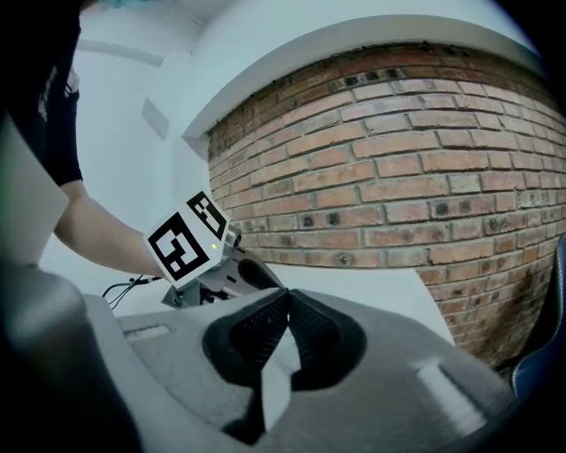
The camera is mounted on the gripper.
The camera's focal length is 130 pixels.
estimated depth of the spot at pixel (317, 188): 38.2 centimetres
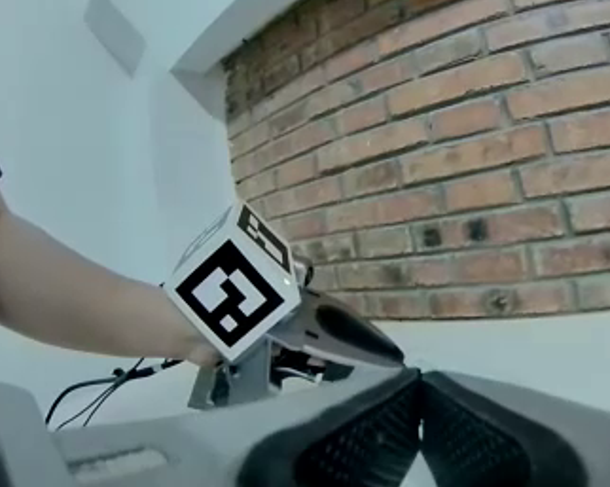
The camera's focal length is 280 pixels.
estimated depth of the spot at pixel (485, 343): 32.7 centimetres
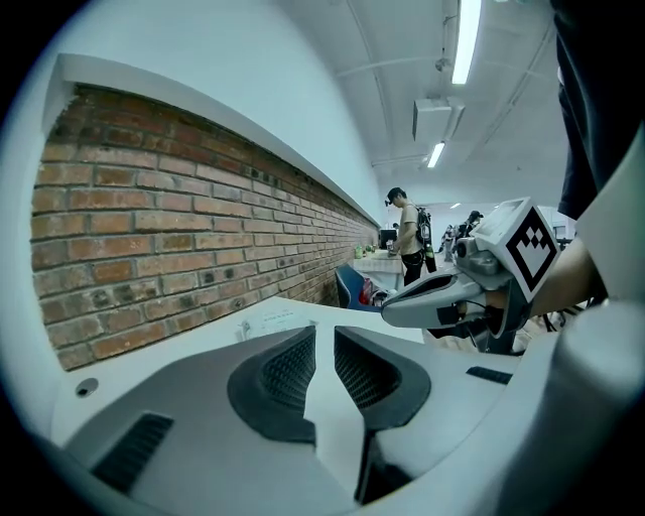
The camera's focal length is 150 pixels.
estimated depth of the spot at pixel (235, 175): 51.7 centimetres
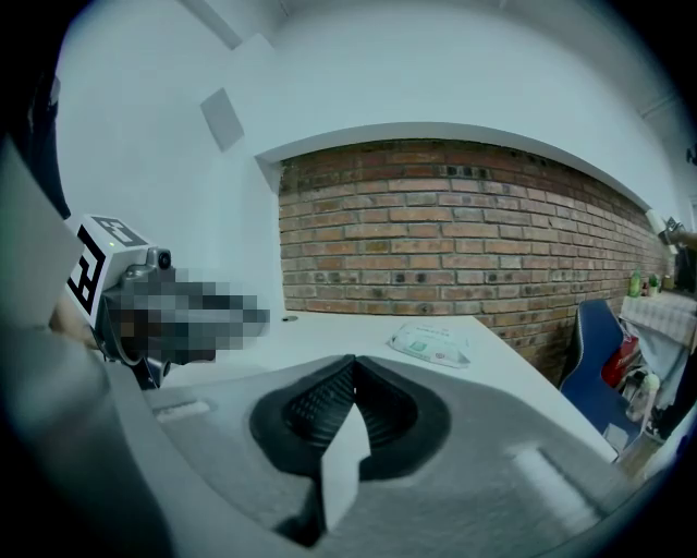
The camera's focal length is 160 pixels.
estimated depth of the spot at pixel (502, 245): 50.8 centimetres
